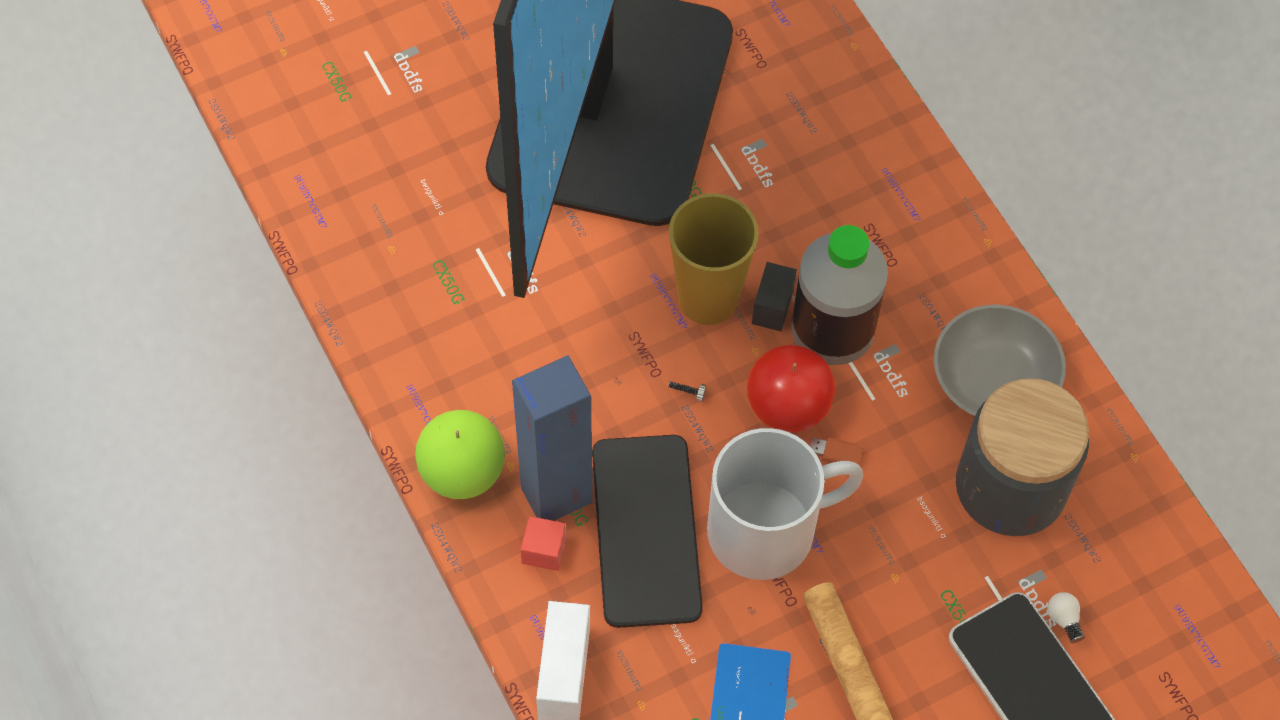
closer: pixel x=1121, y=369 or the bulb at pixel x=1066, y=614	bulb at pixel x=1066, y=614
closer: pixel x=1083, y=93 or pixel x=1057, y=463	pixel x=1057, y=463
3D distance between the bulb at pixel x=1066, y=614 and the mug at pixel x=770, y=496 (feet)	0.8
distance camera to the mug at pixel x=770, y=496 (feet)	5.8
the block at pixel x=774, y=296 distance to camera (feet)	5.9
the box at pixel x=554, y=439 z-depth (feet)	5.3
